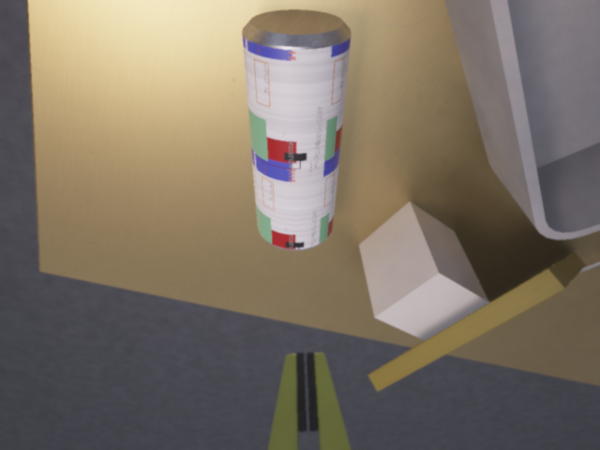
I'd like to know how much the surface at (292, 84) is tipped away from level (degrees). 6
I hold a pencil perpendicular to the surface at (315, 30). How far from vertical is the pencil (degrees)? 89
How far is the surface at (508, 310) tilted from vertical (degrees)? 33
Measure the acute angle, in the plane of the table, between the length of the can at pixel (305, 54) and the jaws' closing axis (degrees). 88
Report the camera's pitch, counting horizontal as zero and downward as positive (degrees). 48
